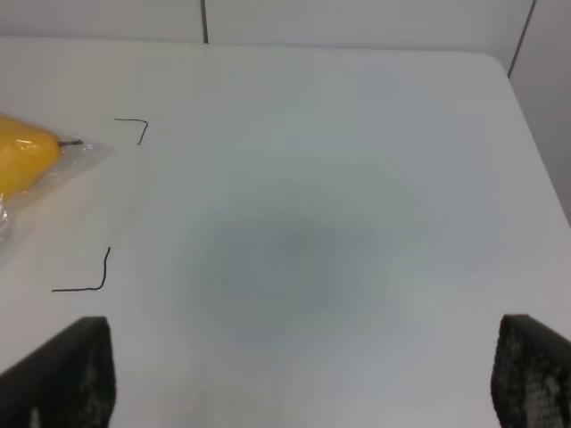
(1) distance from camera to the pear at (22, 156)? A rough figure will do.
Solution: Around 48 centimeters.
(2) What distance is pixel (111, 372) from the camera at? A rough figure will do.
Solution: It's roughly 12 centimeters from the lens.
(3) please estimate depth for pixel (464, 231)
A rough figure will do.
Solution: I'd say 48 centimeters.
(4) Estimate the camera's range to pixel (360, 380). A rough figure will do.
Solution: About 39 centimeters.
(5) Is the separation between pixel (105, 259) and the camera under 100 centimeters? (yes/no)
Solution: Yes.
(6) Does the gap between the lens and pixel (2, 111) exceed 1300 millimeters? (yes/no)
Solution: No.
